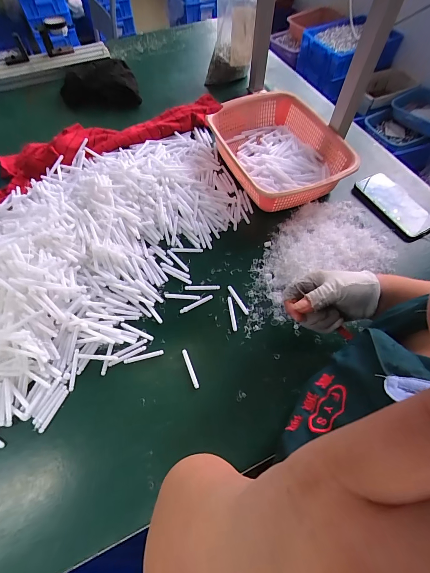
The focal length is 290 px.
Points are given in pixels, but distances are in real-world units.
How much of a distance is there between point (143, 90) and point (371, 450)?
0.922 m

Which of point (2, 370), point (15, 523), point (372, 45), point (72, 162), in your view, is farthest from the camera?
point (72, 162)

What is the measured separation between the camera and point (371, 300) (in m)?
0.373

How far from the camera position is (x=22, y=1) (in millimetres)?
1678

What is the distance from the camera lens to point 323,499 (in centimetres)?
6.4

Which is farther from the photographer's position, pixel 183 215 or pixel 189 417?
pixel 183 215

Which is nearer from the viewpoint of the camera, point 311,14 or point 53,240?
point 53,240

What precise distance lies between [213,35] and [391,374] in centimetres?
114.6

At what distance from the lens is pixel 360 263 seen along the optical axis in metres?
0.490

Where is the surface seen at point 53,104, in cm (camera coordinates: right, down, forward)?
(-43.1, -48.5, 77.7)

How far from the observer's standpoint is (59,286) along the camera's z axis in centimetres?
44.8

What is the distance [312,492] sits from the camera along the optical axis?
68 mm

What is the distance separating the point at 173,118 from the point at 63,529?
787 mm

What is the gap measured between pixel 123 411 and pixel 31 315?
19.2 centimetres

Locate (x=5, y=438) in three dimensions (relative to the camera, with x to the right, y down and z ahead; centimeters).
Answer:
(-27.9, 20.2, 38.8)

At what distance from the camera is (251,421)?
395 mm

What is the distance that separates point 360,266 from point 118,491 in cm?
48.3

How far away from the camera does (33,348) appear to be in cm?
40.7

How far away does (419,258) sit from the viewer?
513 millimetres

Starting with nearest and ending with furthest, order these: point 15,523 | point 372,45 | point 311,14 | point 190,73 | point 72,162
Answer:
point 15,523
point 372,45
point 72,162
point 190,73
point 311,14

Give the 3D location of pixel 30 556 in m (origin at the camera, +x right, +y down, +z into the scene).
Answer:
(-0.211, 0.308, 0.332)

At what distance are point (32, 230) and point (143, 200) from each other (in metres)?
0.197

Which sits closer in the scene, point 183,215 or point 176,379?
point 176,379
